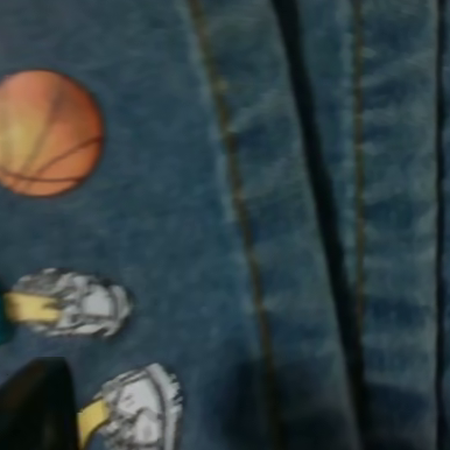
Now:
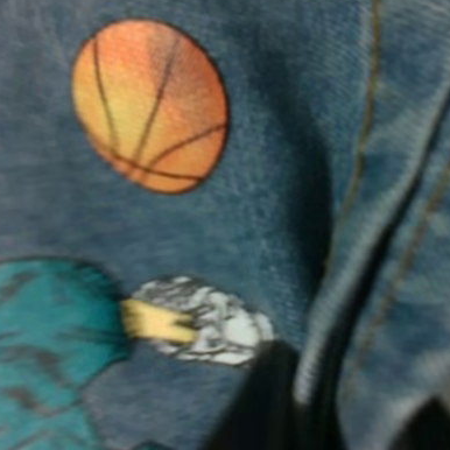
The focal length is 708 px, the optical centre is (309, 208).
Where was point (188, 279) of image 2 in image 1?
[54, 269]
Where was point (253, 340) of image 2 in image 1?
[108, 310]
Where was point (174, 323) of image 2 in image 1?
[43, 306]
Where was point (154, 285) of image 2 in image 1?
[28, 277]
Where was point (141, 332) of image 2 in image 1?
[19, 318]
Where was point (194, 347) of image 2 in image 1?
[58, 325]
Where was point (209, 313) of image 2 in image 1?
[71, 294]
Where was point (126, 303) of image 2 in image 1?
[7, 296]
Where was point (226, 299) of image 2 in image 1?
[86, 279]
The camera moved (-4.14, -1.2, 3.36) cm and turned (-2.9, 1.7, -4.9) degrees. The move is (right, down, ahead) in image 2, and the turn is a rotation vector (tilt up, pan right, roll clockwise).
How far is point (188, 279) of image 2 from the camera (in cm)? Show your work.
Match in image 1: (54, 269)
Lens distortion: small
With the camera's turn undone = (54, 269) rotated by (2.9, -1.7, 4.9) degrees = (28, 210)
Disparity in x = 28 - 188 = -160 px
Pixels from centre = 28 - 309 = -281 px
Depth = (focal length * move right - pixels from centre * move ahead) / disparity = (708 * (-4.14) - (-281) * 3.36) / (-160) = (-2931.12 - (-944.16)) / (-160) = -1986.96 / (-160) = 12.4 cm
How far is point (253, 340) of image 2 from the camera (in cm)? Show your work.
Match in image 1: (108, 310)
Lens distortion: small
With the camera's turn undone = (108, 310) rotated by (2.9, -1.7, 4.9) degrees = (80, 256)
Disparity in x = 80 - 253 = -173 px
Pixels from centre = 80 - 309 = -229 px
Depth = (focal length * move right - pixels from centre * move ahead) / disparity = (708 * (-4.14) - (-229) * 3.36) / (-173) = (-2931.12 - (-769.44)) / (-173) = -2161.68 / (-173) = 12.5 cm
